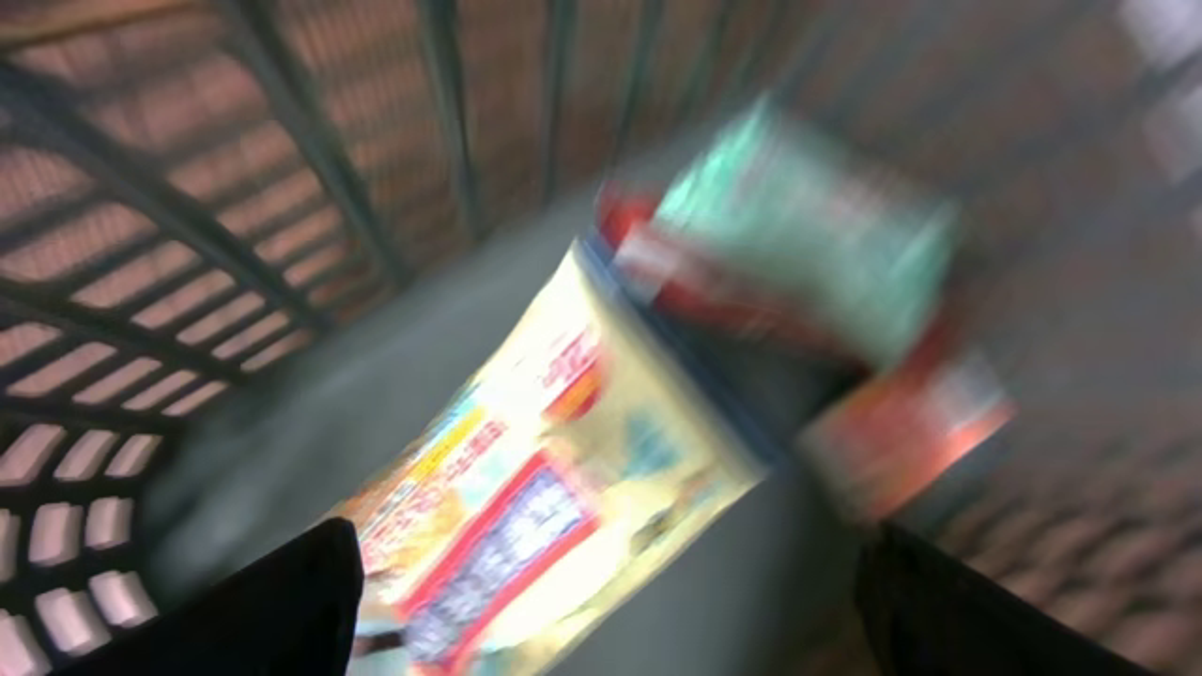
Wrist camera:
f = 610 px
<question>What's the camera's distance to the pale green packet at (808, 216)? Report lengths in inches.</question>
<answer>11.2 inches</answer>
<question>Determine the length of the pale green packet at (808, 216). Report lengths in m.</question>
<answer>0.129 metres</answer>
